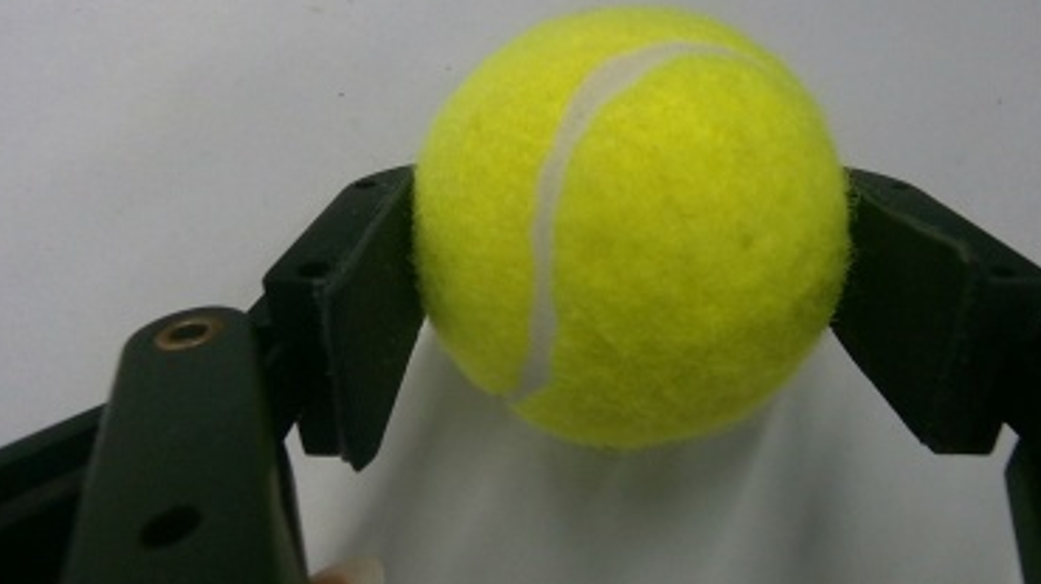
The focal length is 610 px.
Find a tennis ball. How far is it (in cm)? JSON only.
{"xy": [630, 238], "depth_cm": 7.0}
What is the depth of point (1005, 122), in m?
0.17
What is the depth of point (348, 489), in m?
0.11
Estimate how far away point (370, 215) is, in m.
0.09
